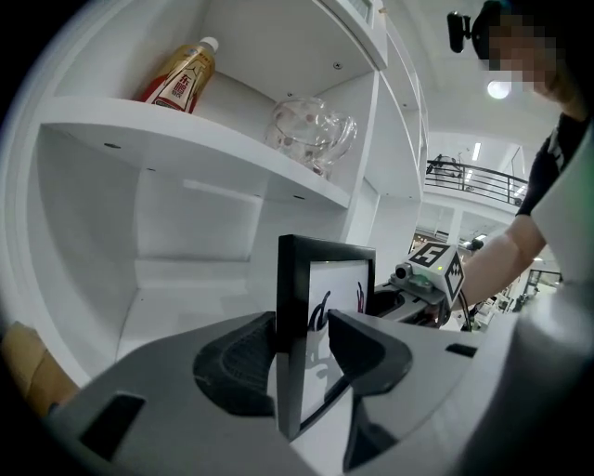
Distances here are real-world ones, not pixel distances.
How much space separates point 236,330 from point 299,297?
0.04 metres

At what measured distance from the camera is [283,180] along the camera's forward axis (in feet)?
0.34

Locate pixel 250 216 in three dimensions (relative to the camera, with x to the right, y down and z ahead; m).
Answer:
(-0.117, -0.058, 0.324)

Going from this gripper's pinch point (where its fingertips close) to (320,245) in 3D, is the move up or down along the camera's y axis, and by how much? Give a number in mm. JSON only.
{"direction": "up", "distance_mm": 49}

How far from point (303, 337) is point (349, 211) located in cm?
13.3

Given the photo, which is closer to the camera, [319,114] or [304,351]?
[304,351]

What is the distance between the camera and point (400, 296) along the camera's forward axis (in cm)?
16.8

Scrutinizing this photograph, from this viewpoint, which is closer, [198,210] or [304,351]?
[304,351]

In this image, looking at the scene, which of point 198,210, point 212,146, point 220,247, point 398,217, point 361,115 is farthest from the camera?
point 398,217

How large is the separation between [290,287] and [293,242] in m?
0.03

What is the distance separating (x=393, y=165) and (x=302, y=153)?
482 millimetres

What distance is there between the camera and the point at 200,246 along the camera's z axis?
0.880ft

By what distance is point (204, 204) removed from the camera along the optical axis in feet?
0.83

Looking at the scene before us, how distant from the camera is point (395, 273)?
195 mm

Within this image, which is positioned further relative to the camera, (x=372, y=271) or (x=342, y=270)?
(x=372, y=271)

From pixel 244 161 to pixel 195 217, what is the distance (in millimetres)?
250

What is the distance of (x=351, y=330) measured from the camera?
2.64 inches

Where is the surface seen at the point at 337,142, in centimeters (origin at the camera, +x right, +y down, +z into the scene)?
(4.2, -10.7, 13.2)

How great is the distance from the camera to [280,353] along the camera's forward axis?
0.273 feet

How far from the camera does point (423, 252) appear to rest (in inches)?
7.06

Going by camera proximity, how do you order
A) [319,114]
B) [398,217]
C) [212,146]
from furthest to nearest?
[398,217] → [319,114] → [212,146]

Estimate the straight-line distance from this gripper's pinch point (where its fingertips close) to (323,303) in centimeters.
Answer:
1.5

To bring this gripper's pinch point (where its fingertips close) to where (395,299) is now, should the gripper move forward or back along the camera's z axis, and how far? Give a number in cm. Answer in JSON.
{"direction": "forward", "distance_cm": 6.3}

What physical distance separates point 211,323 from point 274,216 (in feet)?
0.75

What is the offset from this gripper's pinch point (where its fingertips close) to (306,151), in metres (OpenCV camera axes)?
(-0.001, -0.136, 0.007)

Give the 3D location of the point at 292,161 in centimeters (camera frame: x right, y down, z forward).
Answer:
(-0.4, -5.7, 9.4)

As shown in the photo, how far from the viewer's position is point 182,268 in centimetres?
24.4
